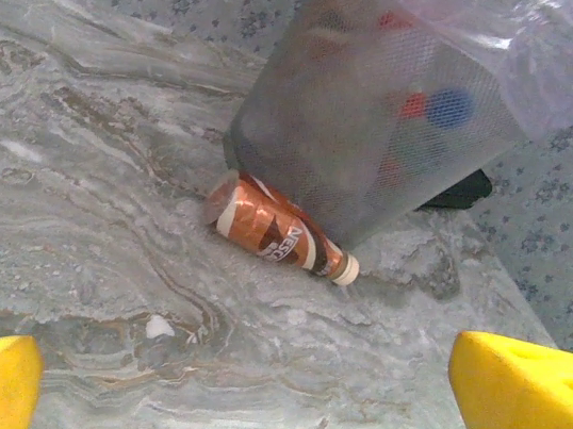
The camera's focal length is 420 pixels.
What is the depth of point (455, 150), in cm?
33.8
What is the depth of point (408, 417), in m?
0.373
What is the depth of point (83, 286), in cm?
29.6
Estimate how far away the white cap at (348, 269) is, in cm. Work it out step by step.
True span ≈ 3.2 cm
Opposite edges: (340, 286), (354, 258)
Span in the image = √((354 − 340)² + (286 − 258)²) = 31 px
Depth = focal length × true span ÷ span in the image = 420 × 3.2 ÷ 31 = 43.4 cm
